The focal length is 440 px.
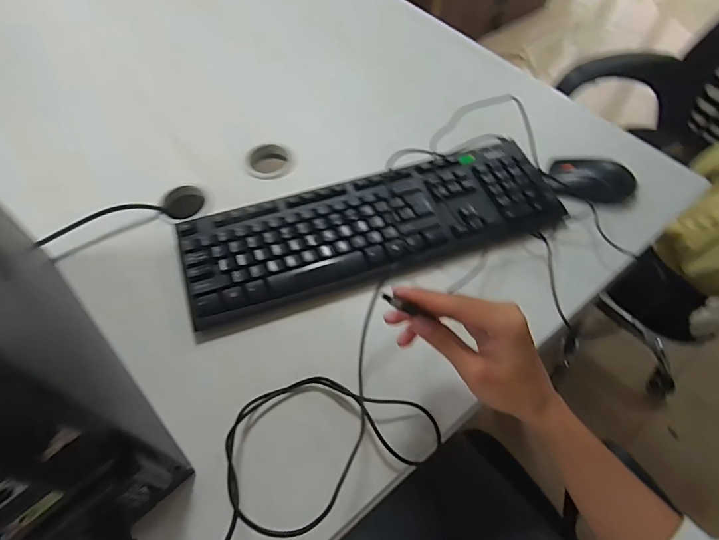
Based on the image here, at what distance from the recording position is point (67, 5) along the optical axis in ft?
2.694

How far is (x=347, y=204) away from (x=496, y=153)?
213 millimetres

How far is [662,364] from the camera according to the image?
116.9cm

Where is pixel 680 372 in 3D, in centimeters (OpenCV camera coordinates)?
(84.4, 26.8, 115.6)

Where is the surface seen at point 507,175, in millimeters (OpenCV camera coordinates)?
(183, -117, 544)

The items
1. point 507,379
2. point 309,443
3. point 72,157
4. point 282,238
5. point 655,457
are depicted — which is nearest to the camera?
point 507,379

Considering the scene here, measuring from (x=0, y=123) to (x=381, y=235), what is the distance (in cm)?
63.7

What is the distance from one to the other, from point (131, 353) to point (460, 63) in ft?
2.068

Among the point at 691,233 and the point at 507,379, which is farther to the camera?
the point at 691,233

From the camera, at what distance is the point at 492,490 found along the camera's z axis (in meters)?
0.620

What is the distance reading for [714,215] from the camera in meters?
0.774

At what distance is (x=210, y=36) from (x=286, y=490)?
2.638ft

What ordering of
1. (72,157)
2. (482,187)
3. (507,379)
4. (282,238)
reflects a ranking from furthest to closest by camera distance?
(72,157) > (482,187) > (282,238) > (507,379)

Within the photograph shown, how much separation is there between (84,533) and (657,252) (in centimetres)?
94.3

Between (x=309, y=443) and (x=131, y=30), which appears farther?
(x=131, y=30)

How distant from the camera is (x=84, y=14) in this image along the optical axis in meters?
0.814

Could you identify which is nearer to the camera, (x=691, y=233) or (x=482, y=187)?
(x=482, y=187)

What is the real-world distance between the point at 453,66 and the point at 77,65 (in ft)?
2.150

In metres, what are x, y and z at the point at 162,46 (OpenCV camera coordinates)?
(-0.368, -0.416, 0.821)

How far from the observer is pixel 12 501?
0.237 m

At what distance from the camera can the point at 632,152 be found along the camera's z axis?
562 mm

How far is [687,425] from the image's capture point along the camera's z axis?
1.160 meters

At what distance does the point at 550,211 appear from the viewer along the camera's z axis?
53.3cm
